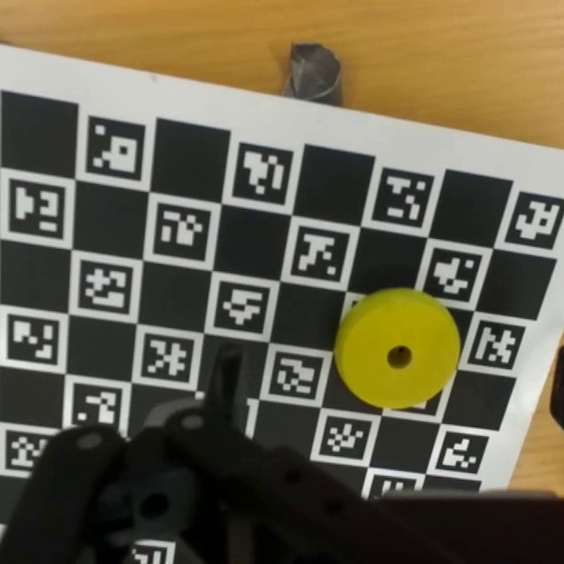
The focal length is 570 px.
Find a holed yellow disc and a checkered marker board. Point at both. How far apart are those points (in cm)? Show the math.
Holed yellow disc: at (397, 345), depth: about 16.7 cm
Checkered marker board: at (74, 220), depth: about 16.1 cm
Gap in the image plane: about 9.8 cm
Depth gap = 16.7 - 16.1 = 0.6 cm
Straight-line distance = sqrt(gap in the image plane^2 + depth gap^2) = sqrt(9.8^2 + 0.6^2) = 9.8 cm
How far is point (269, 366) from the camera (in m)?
0.178
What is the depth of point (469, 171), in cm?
16.1
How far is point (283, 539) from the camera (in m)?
0.083
